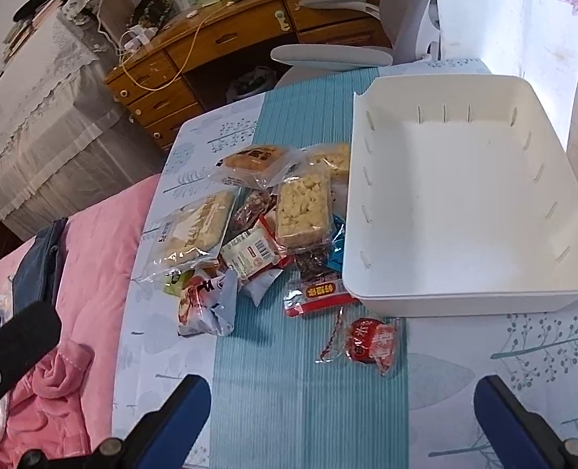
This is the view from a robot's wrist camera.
How far does the camera sit from the spot at pixel (370, 124) (millimetres)?
Answer:
461 millimetres
How far does the spot at pixel (342, 24) lie from the point of view of this shot (millimetres)?
Answer:
1011 millimetres
Please report the distance between the lens and the spot at pixel (198, 25). [millimetres]
Answer:
1021 millimetres
quick q: the spot at pixel (427, 415) farther from cam than the spot at pixel (160, 403)? True or false?
Answer:
false
